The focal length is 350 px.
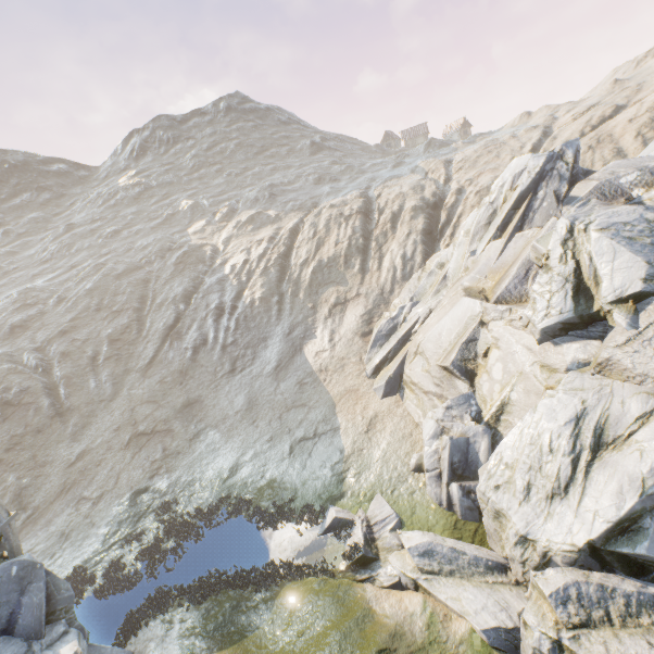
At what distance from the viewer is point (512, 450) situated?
1208cm

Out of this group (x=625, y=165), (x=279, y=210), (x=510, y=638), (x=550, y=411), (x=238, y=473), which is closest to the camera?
(x=510, y=638)

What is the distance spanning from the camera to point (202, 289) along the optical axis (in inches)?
1521

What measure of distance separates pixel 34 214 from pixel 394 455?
93812 mm

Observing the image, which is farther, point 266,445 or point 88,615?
point 266,445

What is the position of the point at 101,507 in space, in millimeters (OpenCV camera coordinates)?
(-13652, 10965, 21067)

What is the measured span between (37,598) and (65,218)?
84.3 metres

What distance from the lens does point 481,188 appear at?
31.7 m

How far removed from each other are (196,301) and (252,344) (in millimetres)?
10456

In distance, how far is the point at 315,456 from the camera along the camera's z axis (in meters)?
19.7

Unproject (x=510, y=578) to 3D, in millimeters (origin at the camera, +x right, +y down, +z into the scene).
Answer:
(5855, 8044, 10917)

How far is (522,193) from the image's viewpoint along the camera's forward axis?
19.2 metres

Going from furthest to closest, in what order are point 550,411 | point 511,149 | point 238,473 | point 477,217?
point 511,149 > point 477,217 > point 238,473 > point 550,411

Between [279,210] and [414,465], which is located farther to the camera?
[279,210]

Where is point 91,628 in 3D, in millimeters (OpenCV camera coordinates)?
(-10039, 12876, 14770)

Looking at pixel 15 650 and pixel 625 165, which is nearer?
pixel 15 650

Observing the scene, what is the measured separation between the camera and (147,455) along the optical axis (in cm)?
2374

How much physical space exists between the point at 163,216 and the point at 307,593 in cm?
6424

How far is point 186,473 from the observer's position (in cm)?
2181

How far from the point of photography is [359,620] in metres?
10.9

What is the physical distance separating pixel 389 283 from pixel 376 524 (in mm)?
19968

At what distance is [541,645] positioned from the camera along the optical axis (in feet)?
25.8

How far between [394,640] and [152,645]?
890cm
